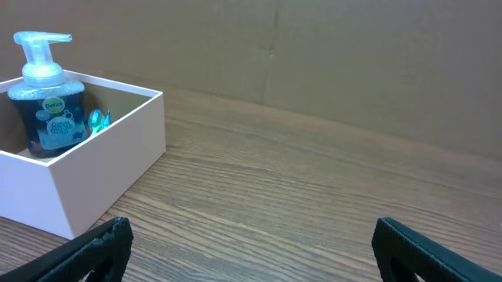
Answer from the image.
**Distance the end effector must still advance to draw level with the pump bottle at x=48, y=110? A rough figure will do.**
244 mm

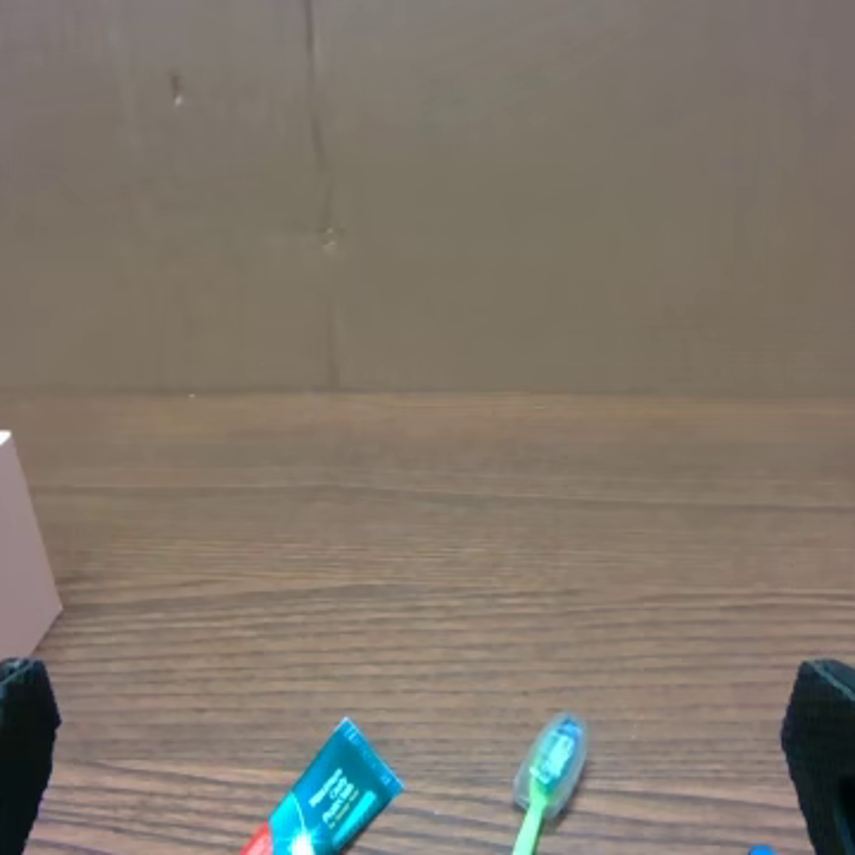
**Distance the end effector must still advance to draw level with the toothpaste at x=333, y=792? A rough figure will do.**
125 mm

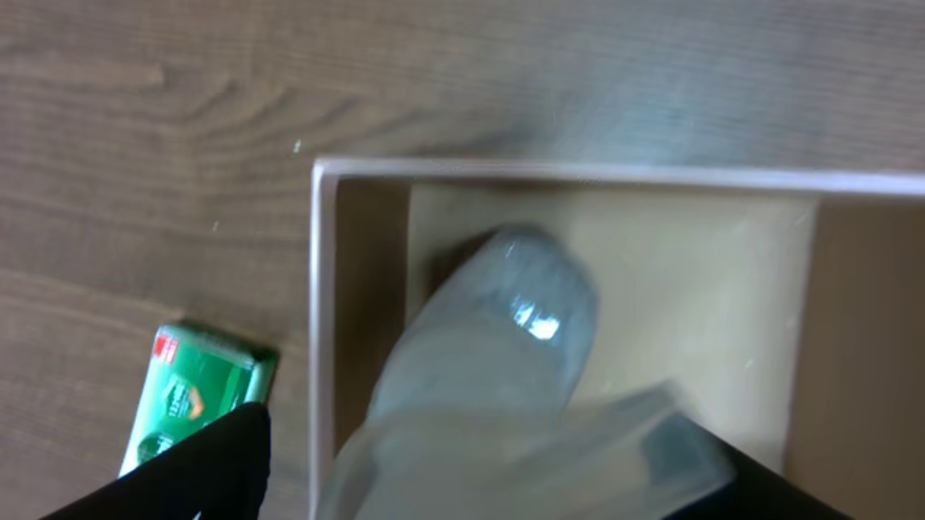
**Distance the end effector must still advance to draw level with the green packet at x=195, y=393? A rough figure will do.**
102 mm

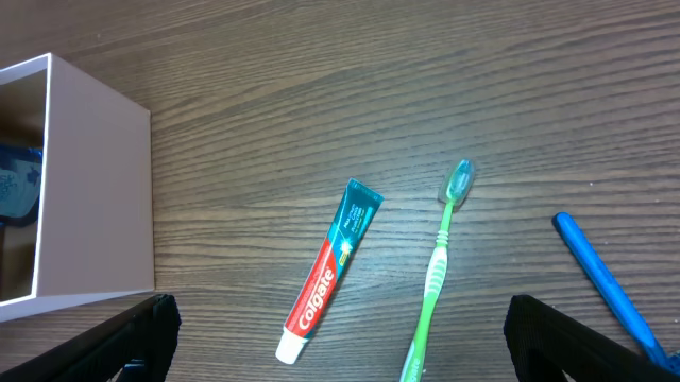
**Distance the end effector must still advance to draw level with the green toothbrush at x=436, y=264? A rough figure will do.**
132 mm

